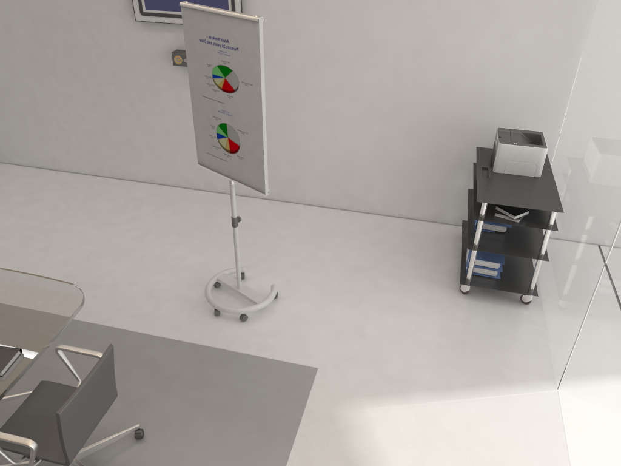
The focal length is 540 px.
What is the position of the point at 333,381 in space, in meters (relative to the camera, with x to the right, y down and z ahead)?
(0.15, 0.96, 3.45)

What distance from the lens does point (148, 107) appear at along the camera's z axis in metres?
5.27

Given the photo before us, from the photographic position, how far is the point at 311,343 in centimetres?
374

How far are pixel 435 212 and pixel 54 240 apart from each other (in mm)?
3488

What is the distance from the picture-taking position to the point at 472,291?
4253 millimetres

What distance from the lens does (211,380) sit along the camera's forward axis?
3.45 metres

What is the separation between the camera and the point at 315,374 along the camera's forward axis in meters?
3.50

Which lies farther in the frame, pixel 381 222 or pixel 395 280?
pixel 381 222

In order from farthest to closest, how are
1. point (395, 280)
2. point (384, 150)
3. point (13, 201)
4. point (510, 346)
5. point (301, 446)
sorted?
point (13, 201) > point (384, 150) > point (395, 280) > point (510, 346) > point (301, 446)

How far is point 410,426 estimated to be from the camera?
3174 millimetres

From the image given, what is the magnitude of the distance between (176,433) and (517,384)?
7.02 ft

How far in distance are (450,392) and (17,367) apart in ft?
8.04

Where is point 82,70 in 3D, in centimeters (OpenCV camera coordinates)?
(-222, -158, 524)

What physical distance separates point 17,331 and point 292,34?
3.12m

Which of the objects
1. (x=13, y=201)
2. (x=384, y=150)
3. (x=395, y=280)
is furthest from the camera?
(x=13, y=201)

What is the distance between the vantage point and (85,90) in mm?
5347

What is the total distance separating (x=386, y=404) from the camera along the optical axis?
331cm

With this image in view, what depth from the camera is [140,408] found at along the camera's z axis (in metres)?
3.25

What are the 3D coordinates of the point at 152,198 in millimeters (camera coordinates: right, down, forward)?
(-1603, -348, 5458)

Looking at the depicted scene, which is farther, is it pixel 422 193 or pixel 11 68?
pixel 11 68

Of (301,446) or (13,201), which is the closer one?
(301,446)

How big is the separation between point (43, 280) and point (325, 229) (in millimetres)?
2543

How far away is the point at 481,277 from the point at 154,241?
2811 mm
